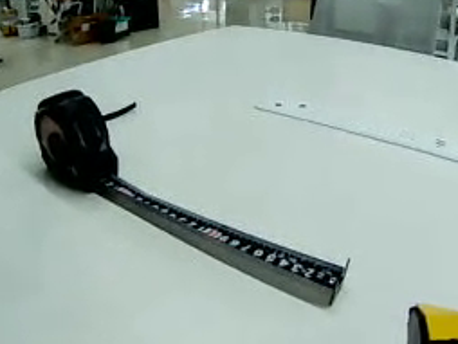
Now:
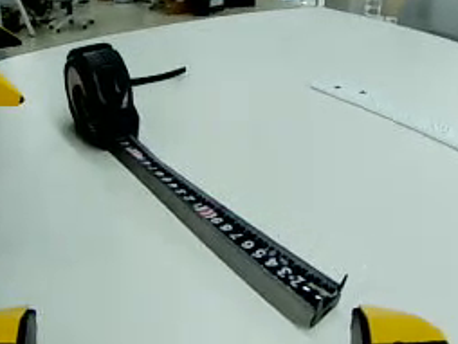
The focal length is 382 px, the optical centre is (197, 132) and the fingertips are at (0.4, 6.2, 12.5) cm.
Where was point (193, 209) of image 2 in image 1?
[199, 233]
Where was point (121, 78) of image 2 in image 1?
[99, 122]
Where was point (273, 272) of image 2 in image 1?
[288, 270]
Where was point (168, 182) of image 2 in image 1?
[166, 213]
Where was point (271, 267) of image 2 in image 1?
[285, 266]
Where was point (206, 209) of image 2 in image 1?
[210, 231]
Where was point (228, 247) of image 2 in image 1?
[241, 258]
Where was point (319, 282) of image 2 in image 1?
[327, 269]
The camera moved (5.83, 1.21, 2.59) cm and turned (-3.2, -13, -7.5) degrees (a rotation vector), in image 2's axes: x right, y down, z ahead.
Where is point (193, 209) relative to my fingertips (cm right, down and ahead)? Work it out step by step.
In image 1: (199, 233)
Lens distortion: small
Without the rotation = (199, 233) rotated by (3.2, 13, 7.5) degrees = (274, 218)
Parallax in x = 274 − 193 = 81 px
Pixels from centre = 274 − 197 = 77 px
Depth = (focal length × move right − pixels from centre × move ahead) ÷ parallax = (382 × 5.83 − 77 × 2.59) ÷ 81 = (2227.06 − 199.43) ÷ 81 = 2027.63 ÷ 81 = 25.0 cm
Right of the camera ≈ -0.2 cm
Down from the camera ≈ 5.2 cm
From the fingertips = (right, down, depth) − fingertips = (-0.2, 5.2, 25.0) − (0.4, 6.2, 12.5) = (-0.6, -1.0, 12.5) cm
If I closed now, would that point be between the fingertips? no
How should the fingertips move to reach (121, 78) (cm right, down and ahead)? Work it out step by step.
In image 1: (99, 122)
Lens distortion: small
Without the rotation = (99, 122) rotated by (3.2, 13, 7.5) degrees = (191, 94)
Parallax in x = 191 − 121 = 70 px
Pixels from centre = 191 − 197 = -6 px
Depth = (focal length × move right − pixels from centre × move ahead) ÷ parallax = (382 × 5.83 − (-6) × 2.59) ÷ 70 = (2227.06 − (-15.54)) ÷ 70 = 2242.6 ÷ 70 = 32.0 cm
Right of the camera ≈ -6.5 cm
Down from the camera ≈ -4.7 cm
From the fingertips = (right, down, depth) − fingertips = (-6.5, -4.7, 32.0) − (0.4, 6.2, 12.5) = (-6.9, -10.9, 19.5) cm
If I closed now, would that point be between the fingertips? no
